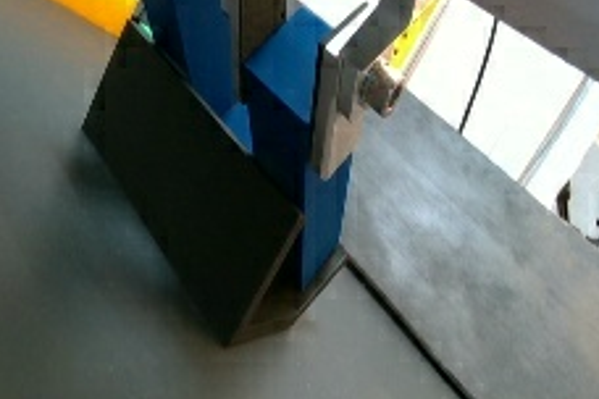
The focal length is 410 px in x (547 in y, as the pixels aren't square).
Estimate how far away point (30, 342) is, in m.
0.103
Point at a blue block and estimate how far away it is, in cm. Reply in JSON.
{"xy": [282, 74], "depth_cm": 13.7}
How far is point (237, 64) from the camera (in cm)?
14.0
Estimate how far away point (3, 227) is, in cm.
12.5
